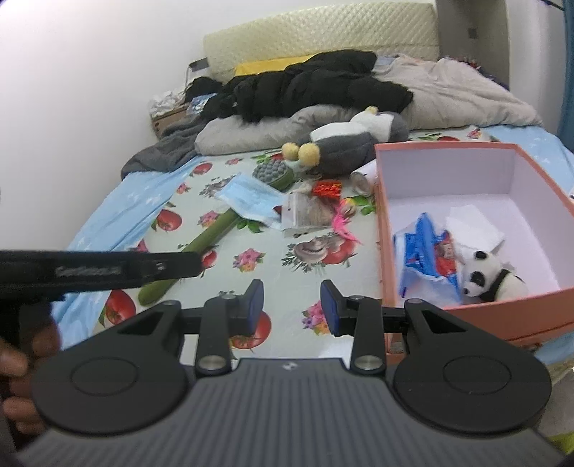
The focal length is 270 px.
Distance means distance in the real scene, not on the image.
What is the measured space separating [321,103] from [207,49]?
1673mm

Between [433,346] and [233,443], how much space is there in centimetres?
5.8

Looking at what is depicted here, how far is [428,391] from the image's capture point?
47 millimetres

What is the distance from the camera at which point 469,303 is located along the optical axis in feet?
0.94

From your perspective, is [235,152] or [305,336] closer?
[305,336]

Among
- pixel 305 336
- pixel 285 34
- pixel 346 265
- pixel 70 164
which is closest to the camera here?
pixel 305 336

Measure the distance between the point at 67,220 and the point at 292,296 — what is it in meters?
1.56

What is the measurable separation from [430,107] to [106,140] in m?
1.84

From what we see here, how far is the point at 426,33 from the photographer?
57.19 inches

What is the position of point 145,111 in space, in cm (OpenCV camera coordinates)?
(-112.0, -87.4, 171.3)

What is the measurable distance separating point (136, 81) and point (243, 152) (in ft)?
4.93

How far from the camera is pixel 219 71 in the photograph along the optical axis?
187.6 cm

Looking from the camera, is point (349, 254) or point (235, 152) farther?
point (235, 152)

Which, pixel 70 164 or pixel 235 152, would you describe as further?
pixel 70 164

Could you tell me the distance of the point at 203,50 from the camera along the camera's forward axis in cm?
182.3

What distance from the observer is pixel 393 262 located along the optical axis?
24.8 cm

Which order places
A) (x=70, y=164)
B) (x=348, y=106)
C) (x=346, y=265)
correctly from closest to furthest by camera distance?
(x=346, y=265) → (x=348, y=106) → (x=70, y=164)

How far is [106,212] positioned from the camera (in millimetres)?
772

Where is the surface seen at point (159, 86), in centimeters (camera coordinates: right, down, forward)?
(-105.8, -112.6, 176.6)

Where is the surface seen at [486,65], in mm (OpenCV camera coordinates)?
(1570, -1278, 1402)

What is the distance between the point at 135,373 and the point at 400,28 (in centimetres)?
224.5

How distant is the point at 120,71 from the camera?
140.5 centimetres

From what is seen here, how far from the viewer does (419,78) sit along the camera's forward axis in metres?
0.90
